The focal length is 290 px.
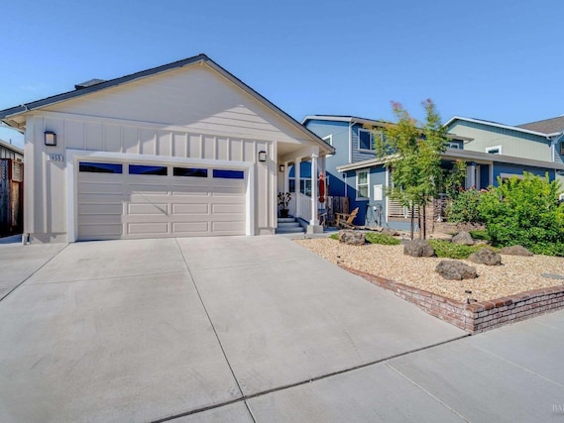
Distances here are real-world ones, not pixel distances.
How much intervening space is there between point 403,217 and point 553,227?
613cm

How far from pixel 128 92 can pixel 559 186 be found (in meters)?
11.5

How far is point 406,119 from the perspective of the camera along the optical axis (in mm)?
8258

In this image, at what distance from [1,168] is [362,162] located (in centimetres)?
1427

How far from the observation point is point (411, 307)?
4.14 meters

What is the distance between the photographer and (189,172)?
8233 mm

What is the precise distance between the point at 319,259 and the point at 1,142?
51.6ft

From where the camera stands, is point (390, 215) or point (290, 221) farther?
point (390, 215)

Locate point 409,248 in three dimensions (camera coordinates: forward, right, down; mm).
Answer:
(6678, 2891, 834)

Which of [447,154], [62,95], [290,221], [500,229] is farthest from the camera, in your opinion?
[447,154]

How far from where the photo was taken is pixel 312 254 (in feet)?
21.5

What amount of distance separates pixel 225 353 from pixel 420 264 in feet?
14.7

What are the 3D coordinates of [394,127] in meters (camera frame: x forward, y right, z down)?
(8.37, 3.18, -2.40)

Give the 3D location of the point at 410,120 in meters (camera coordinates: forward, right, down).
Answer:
(8.25, 3.60, -2.56)

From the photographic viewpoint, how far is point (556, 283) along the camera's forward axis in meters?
4.92

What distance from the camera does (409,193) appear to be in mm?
8229

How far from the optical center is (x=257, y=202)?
900 centimetres

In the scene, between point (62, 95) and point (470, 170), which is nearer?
point (62, 95)

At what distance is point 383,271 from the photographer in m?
5.32

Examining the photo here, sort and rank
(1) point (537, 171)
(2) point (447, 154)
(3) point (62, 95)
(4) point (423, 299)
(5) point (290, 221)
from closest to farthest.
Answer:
(4) point (423, 299) → (3) point (62, 95) → (5) point (290, 221) → (2) point (447, 154) → (1) point (537, 171)

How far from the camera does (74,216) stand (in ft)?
22.8

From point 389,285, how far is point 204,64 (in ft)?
25.1

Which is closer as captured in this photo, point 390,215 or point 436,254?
point 436,254
